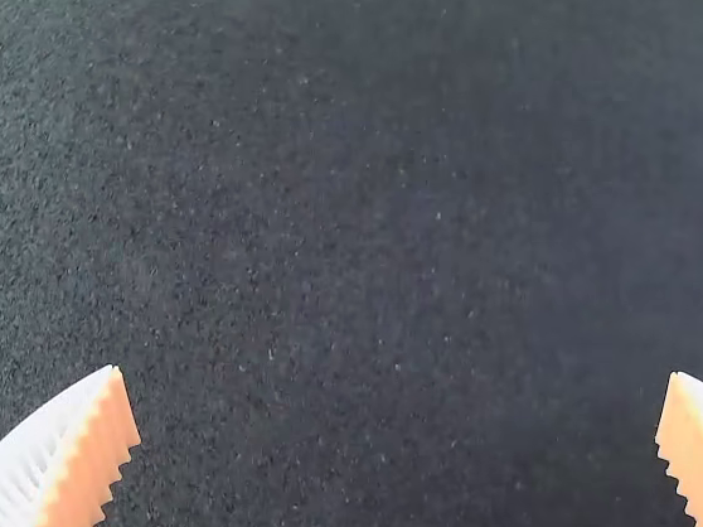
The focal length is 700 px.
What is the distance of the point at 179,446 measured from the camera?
20.3 centimetres

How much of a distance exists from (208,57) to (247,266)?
9.2 cm

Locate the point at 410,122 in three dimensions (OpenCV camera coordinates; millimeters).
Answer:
(22, -54, 261)

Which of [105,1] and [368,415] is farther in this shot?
[105,1]

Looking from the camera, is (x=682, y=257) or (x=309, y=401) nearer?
(x=309, y=401)

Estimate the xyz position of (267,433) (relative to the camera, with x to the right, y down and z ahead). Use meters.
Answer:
(-0.026, 0.052, 0.209)

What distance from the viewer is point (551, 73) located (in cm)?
28.3

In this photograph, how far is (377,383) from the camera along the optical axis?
22.0cm

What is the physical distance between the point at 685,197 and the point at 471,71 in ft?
0.351

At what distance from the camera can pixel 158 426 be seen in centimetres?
20.5

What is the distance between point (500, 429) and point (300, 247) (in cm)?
9.0

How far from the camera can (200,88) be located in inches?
10.03

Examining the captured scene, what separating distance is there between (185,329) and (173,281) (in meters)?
0.017

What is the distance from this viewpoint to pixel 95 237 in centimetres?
22.6

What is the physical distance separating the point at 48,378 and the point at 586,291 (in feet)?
0.631

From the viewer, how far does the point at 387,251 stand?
0.782ft

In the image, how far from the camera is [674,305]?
246 millimetres

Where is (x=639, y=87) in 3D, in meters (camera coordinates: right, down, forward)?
(0.132, -0.082, 0.289)

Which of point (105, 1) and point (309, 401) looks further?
point (105, 1)

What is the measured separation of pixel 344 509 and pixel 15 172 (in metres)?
0.170

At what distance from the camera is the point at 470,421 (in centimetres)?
21.9
